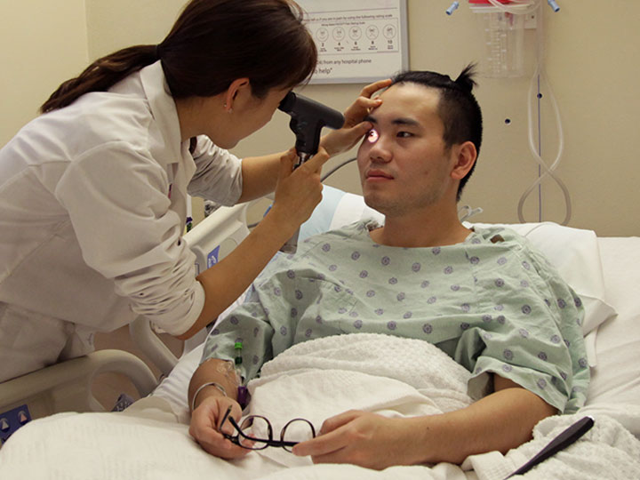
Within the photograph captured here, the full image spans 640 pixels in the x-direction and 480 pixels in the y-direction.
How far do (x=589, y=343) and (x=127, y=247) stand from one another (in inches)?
45.6

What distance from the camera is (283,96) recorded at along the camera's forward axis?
155 cm

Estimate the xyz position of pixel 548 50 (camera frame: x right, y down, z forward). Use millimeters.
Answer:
(889, -737, 2812)

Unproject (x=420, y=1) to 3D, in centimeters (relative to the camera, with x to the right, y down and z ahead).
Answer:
(41, -98, 296)

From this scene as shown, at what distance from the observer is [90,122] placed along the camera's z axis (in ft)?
4.37

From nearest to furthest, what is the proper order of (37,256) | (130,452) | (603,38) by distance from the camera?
(130,452) → (37,256) → (603,38)

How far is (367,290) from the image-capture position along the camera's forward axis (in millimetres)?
1801

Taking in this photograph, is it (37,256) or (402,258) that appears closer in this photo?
(37,256)

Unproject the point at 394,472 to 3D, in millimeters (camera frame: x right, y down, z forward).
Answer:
(124, 387, 1207)

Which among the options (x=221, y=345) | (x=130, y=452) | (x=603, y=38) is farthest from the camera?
(x=603, y=38)

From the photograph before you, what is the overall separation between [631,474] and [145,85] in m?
1.17

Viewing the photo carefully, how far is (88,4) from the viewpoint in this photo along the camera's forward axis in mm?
3483

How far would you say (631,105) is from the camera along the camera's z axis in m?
2.77

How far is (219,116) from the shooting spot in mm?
1507

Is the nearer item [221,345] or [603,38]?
[221,345]

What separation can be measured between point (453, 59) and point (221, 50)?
1.78m

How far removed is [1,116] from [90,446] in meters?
2.20

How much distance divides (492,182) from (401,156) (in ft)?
4.20

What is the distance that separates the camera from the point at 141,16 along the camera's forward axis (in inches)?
135

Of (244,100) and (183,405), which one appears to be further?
(183,405)

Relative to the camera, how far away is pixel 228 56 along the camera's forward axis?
1.39m

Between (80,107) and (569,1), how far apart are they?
2.07 m

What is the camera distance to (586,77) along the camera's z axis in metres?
2.80
